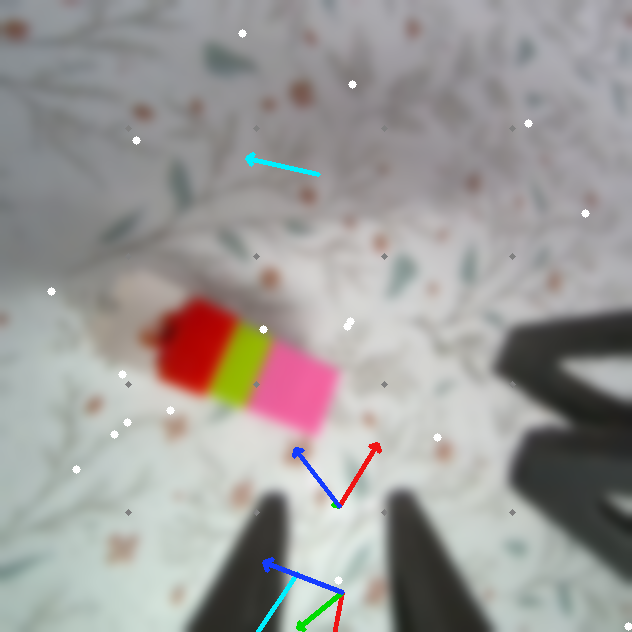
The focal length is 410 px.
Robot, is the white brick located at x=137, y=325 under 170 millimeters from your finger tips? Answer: yes
